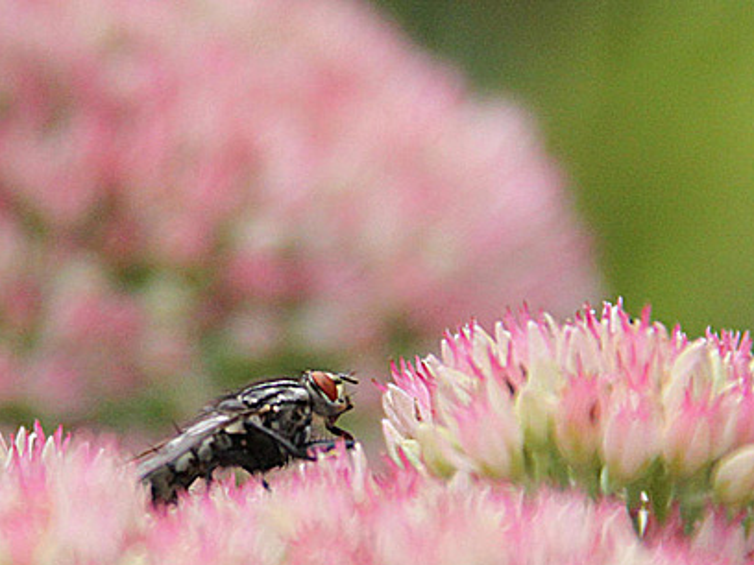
- From this vantage point, how far off is the fly at (252,432) (cm)? No need to be exact.
= 13
